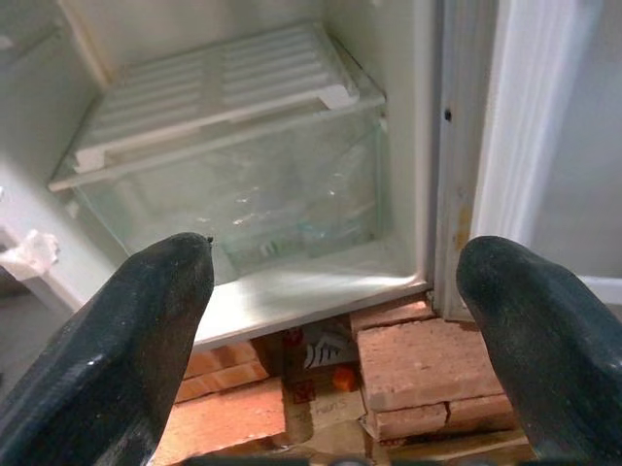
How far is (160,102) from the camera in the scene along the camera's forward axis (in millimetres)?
478

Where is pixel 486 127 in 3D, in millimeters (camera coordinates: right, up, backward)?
(123, 75, -280)

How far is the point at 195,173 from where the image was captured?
1.522ft

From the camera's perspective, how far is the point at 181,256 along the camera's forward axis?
8.2 centimetres

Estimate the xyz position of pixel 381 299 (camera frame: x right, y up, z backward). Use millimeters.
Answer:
(93, -92, -543)

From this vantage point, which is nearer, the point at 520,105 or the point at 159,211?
the point at 520,105

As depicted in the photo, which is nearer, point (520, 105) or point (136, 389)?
point (136, 389)

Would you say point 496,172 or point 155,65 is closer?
point 496,172

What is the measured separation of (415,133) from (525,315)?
1.106ft

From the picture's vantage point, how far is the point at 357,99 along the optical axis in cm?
43.1

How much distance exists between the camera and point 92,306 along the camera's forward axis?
6.4 centimetres

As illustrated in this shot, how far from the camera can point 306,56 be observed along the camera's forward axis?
0.49 m

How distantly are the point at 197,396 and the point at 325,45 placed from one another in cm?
57.8

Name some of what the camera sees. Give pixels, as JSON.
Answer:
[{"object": "clear crisper drawer", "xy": [244, 194]}]

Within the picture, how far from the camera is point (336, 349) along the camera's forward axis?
0.76m

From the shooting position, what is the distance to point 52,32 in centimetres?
50.5

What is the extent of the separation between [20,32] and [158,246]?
0.52 metres

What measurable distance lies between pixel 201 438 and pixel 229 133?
1.567 feet
